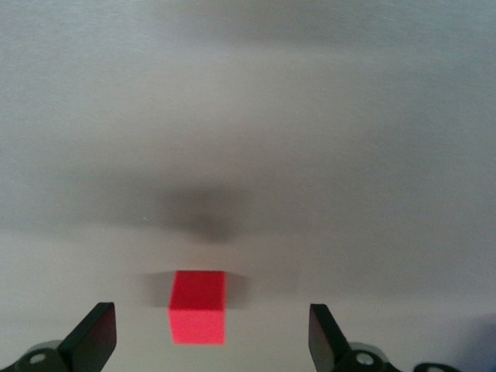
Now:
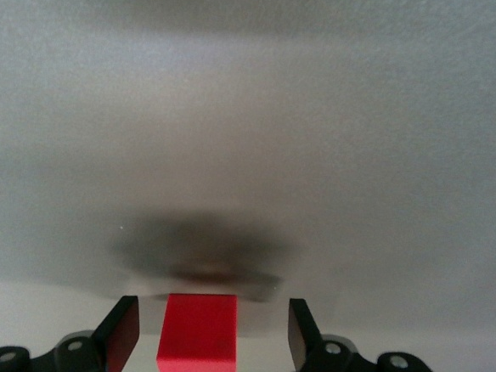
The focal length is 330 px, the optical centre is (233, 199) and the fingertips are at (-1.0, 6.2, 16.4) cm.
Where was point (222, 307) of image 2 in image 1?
[214, 279]
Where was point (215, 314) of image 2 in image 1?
[209, 283]
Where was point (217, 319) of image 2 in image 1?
[211, 285]
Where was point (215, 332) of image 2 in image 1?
[209, 293]
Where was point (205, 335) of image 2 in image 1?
[202, 295]
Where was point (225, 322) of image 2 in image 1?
[216, 288]
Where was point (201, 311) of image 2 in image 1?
[199, 279]
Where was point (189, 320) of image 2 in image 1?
[191, 285]
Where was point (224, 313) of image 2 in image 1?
[216, 283]
